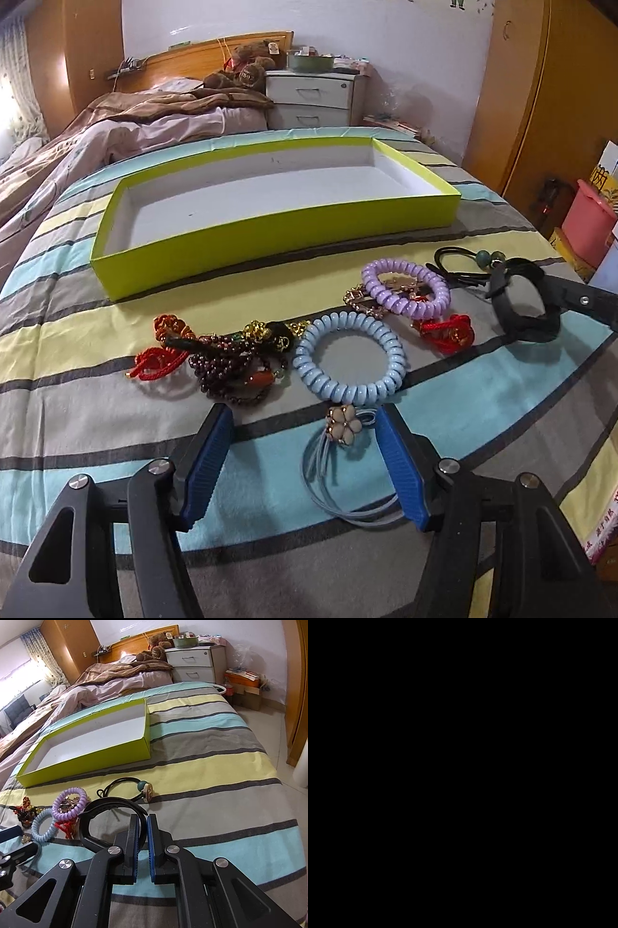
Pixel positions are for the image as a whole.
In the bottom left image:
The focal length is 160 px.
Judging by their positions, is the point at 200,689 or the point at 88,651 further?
the point at 88,651

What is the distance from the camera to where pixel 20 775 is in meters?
0.243

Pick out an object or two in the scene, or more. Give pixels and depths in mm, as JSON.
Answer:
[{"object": "white nightstand", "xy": [193, 662], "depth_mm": 960}, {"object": "striped bedspread", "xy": [206, 767], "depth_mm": 176}, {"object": "black wristband", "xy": [94, 828], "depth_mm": 155}]

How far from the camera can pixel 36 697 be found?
2005mm

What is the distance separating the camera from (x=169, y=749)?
212 millimetres

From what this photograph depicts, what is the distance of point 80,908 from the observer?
35 mm

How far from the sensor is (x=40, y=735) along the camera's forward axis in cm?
45.8

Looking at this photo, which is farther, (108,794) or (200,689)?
(200,689)

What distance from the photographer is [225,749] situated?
7.33 inches

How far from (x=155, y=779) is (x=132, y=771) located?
0.118ft

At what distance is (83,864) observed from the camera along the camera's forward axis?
0.062m

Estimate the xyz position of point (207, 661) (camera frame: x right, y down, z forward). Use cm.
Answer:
(41.5, -83.1, 88.8)

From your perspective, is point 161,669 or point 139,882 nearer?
point 139,882

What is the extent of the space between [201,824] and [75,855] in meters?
0.131

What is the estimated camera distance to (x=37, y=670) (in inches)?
70.91

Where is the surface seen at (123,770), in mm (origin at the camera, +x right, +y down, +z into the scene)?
(-40, -5, 208)

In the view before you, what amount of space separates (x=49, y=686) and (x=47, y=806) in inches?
122.26

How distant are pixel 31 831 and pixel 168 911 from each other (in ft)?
0.675
